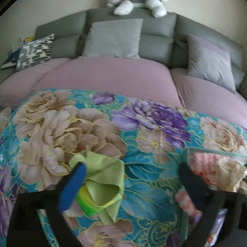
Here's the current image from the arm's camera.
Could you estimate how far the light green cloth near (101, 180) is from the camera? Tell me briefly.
Its depth is about 0.148 m.
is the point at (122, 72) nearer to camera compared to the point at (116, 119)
no
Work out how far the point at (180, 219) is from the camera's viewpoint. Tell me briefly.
Estimated at 0.132 m.
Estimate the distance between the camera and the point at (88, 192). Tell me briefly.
Approximately 0.144 m.
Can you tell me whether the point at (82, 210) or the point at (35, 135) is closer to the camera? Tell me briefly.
The point at (82, 210).
